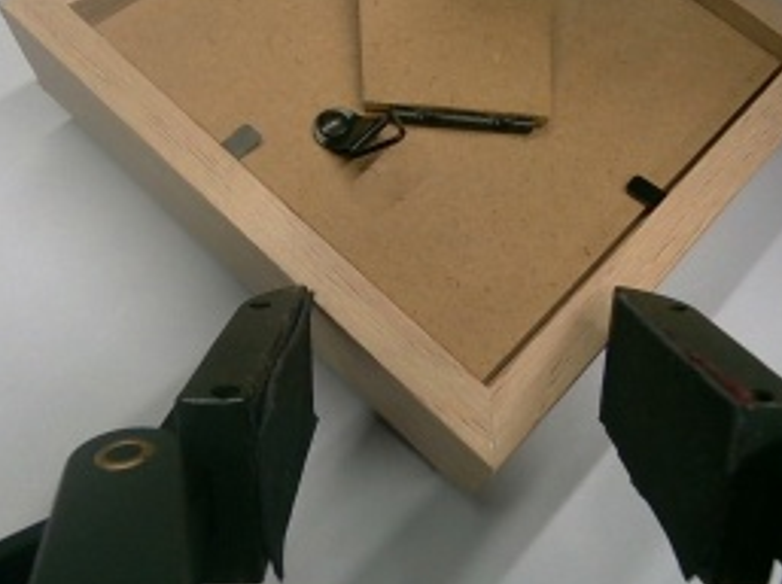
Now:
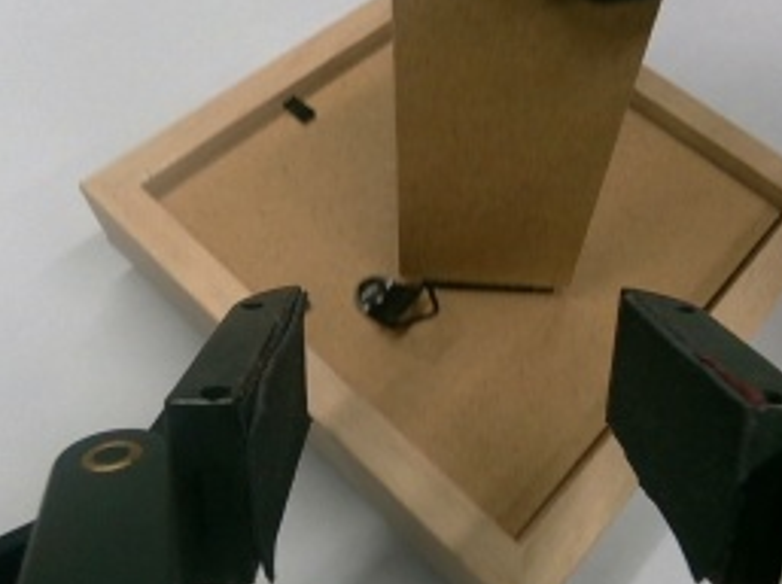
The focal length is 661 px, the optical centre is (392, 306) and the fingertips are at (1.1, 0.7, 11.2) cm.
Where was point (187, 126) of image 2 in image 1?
out of view
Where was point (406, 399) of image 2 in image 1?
[367, 236]
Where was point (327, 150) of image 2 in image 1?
out of view
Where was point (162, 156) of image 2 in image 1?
out of view
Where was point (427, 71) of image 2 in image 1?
out of view
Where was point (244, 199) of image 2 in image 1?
[193, 26]
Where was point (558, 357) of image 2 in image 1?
[535, 198]
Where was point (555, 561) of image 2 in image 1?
[526, 403]
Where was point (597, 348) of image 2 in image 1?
[578, 190]
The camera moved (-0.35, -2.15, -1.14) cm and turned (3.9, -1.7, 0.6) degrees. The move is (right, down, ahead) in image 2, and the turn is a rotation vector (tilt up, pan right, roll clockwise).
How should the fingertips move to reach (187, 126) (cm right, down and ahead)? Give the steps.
In image 1: out of view, so can't triangulate
Estimated depth ~ 14.4 cm
Right of the camera = (x - centre x) * depth / focal length = (187 - 392) * 14.4 / 661 = -4.5 cm
Down from the camera = (y - centre y) * depth / focal length = (126 - 306) * 14.4 / 661 = -3.9 cm
Offset = (right, down, depth) - fingertips = (-4.5, -3.9, 14.4) - (1.1, 0.7, 11.2) = (-5.6, -4.6, 3.2) cm
Would the fingertips close on that exact spot? no
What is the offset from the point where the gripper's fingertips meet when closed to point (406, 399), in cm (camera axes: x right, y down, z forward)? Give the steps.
In image 1: (367, 236)
Lens distortion: small
With the camera's turn undone = (367, 236) rotated by (-3.9, 1.7, -0.6) degrees = (386, 281)
Disparity in y = 281 - 399 = -118 px
Pixels from centre = 281 - 306 = -25 px
Depth = (focal length * move down - pixels from centre * move ahead) / disparity = (661 * (-2.15) - (-25) * (-1.14)) / (-118) = (-1421.15 - 28.5) / (-118) = -1449.65 / (-118) = 12.3 cm
Right of the camera = (x - centre x) * depth / focal length = (406 - 392) * 12.3 / 661 = 0.3 cm
Down from the camera = (y - centre y) * depth / focal length = (399 - 306) * 12.3 / 661 = 1.7 cm
Offset = (right, down, depth) - fingertips = (0.3, 1.7, 12.3) - (1.1, 0.7, 11.2) = (-0.8, 1.0, 1.1) cm
Would the fingertips close on that exact spot? maybe
